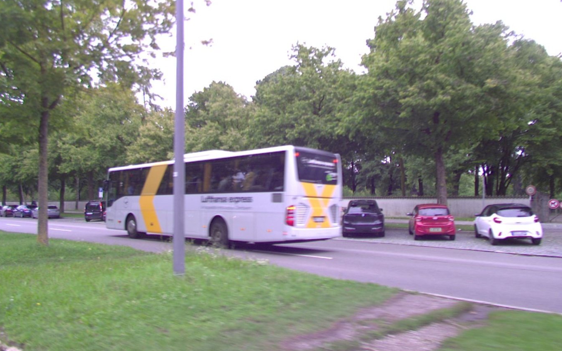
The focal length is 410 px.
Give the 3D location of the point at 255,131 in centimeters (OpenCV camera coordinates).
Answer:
(-152, -259, 2517)

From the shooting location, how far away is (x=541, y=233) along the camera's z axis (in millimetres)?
14429

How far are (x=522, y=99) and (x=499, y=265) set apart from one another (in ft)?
37.1

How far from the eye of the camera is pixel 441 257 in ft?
38.2

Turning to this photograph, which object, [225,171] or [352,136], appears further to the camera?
[352,136]

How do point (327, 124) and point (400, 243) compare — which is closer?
point (400, 243)

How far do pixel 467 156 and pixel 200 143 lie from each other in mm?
18834

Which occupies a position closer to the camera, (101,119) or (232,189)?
(232,189)

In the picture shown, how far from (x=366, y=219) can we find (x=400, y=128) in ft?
34.8

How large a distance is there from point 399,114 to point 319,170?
1142 cm

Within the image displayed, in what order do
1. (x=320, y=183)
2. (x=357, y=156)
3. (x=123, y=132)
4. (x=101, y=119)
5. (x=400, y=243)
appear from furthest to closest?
(x=101, y=119) → (x=123, y=132) → (x=400, y=243) → (x=357, y=156) → (x=320, y=183)

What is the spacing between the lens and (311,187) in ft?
36.3

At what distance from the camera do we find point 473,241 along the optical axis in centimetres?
1657

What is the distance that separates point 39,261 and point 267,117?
1655 centimetres

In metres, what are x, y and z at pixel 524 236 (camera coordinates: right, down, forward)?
(8.86, 2.15, 14.72)

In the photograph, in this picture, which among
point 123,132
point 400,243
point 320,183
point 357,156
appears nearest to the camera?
point 320,183

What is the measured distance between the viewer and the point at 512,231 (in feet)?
47.9

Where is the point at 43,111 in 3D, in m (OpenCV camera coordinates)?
(-5.93, -1.56, 10.62)

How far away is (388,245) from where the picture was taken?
609 inches

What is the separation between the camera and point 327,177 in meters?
10.9

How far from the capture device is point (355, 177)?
39.0 feet

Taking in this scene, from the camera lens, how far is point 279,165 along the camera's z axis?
570 inches

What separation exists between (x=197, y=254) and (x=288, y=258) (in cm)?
292
